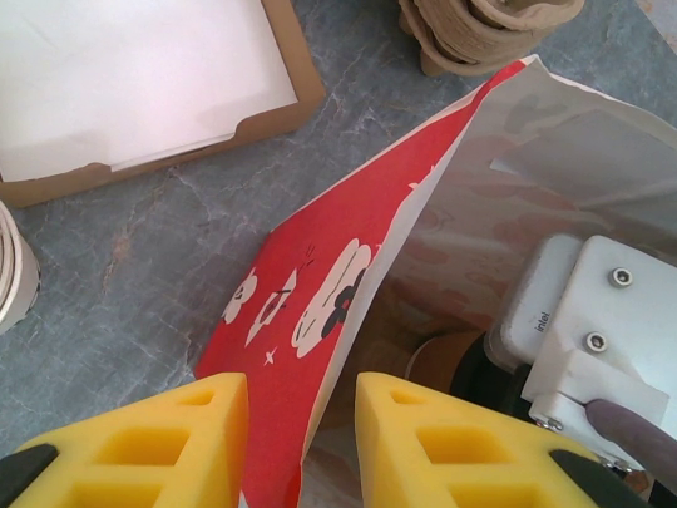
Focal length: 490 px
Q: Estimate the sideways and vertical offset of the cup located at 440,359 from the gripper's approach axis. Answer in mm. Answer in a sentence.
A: Aligning the claw with the cup located at 440,359 in the gripper's own frame takes 85 mm right and 138 mm down.
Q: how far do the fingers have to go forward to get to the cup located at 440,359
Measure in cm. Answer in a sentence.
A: In the pointing direction, the distance still to close between the jaws and the cup located at 440,359 is 16.1 cm.
